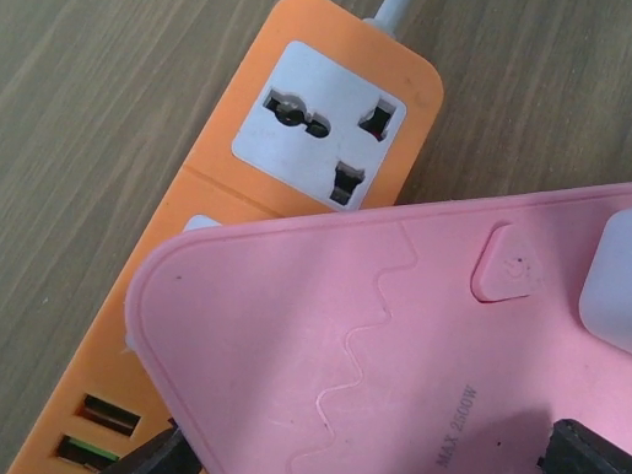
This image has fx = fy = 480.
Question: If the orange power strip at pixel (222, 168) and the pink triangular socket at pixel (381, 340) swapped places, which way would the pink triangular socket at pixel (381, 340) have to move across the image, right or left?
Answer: left

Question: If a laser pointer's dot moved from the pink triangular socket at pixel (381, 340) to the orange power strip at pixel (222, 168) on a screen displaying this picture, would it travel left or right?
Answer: left

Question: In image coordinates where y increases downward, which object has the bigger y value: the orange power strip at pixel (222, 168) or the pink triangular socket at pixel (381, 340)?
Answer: the pink triangular socket

